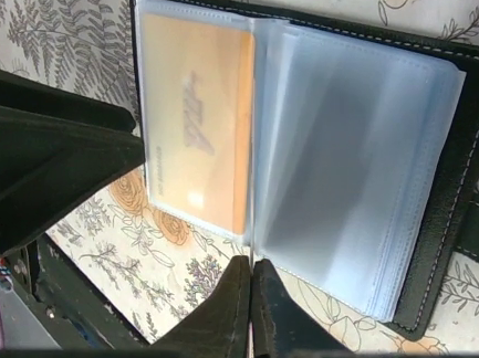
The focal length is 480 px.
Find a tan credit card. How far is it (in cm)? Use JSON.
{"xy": [197, 55], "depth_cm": 18.9}
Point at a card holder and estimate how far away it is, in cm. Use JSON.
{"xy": [353, 201], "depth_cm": 16.8}
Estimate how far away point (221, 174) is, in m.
0.207
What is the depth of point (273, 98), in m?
0.172
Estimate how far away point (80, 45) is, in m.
0.261
